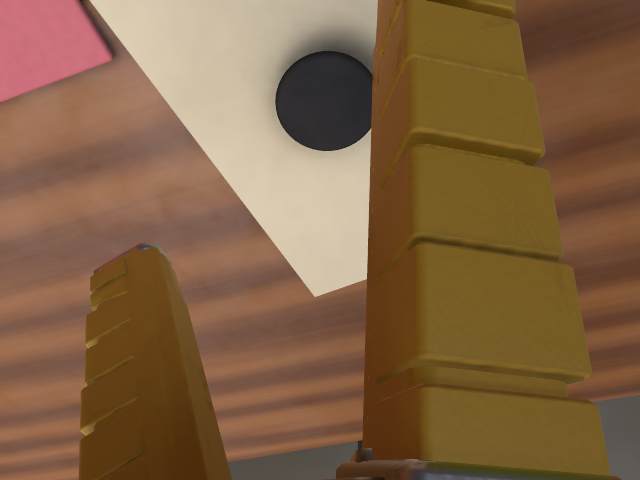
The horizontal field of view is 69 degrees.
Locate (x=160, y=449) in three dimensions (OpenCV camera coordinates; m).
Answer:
(-0.030, 0.040, 0.089)

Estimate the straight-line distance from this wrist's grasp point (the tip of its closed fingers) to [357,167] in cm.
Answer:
9.4

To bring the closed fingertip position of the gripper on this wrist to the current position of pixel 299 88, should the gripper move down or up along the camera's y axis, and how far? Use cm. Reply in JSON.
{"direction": "up", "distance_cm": 5.1}

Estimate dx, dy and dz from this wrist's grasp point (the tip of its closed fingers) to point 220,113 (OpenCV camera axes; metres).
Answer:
(-0.052, -0.046, 0.071)

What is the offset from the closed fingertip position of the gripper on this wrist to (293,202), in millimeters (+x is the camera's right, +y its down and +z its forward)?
(-21, -8, 103)

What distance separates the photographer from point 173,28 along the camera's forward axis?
0.615 ft

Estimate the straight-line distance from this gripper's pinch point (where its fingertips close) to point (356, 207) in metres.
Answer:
0.107

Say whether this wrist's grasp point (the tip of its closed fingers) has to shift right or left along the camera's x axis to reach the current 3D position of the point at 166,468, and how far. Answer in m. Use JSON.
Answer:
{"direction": "left", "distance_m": 0.035}

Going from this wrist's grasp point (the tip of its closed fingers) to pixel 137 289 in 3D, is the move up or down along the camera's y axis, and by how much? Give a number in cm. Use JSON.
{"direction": "down", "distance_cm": 2.5}

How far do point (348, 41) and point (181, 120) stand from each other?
3.25 inches

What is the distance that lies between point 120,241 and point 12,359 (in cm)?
15.6

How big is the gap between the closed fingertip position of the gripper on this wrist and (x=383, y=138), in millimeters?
76

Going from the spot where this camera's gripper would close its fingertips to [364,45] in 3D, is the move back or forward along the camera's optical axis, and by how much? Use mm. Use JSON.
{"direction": "forward", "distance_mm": 52}

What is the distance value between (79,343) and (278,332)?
13.9 centimetres

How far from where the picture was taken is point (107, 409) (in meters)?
0.100

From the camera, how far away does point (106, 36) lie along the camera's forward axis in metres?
0.191

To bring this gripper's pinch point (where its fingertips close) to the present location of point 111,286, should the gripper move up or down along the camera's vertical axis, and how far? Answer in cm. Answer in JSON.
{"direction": "down", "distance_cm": 2.4}

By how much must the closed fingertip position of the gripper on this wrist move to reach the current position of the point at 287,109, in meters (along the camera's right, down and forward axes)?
(-0.020, -0.044, 0.056)

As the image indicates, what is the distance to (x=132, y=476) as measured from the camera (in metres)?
0.086

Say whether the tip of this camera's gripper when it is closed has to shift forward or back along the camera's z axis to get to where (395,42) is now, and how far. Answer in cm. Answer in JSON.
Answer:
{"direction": "back", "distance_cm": 7.5}
